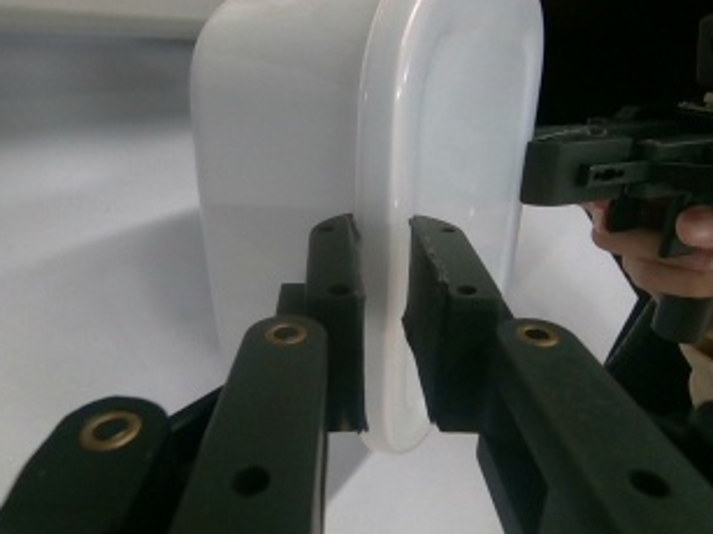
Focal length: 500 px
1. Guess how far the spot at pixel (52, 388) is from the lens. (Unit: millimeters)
144
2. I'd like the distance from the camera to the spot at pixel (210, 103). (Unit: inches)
5.6
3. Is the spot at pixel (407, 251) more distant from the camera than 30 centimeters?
no
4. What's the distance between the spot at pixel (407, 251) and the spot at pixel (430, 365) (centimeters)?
4.1
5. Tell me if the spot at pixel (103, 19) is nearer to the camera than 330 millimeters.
yes
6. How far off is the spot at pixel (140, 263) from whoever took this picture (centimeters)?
17.9
